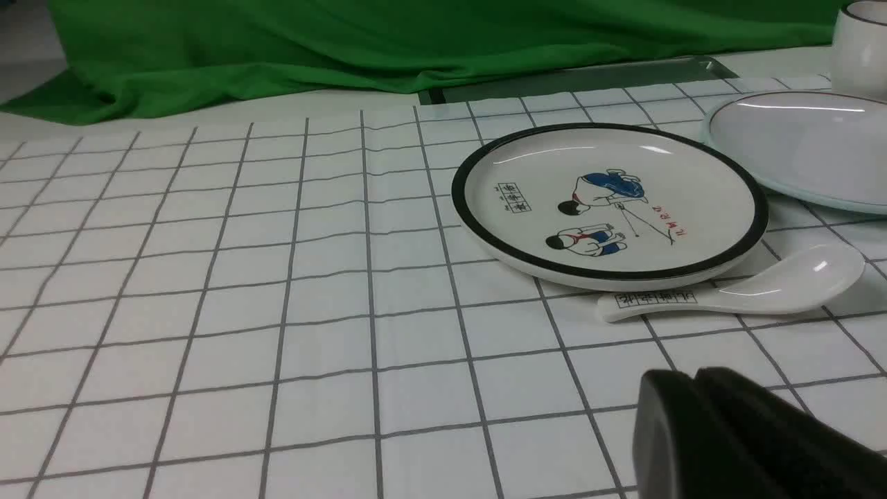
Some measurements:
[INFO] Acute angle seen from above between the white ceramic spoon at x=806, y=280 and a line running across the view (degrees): 8 deg
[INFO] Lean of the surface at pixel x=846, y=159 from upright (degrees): 84 deg
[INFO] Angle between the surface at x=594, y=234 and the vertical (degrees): 90 deg
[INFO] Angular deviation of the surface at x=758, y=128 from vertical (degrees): 64 deg
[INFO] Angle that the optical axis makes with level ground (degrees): 36 deg
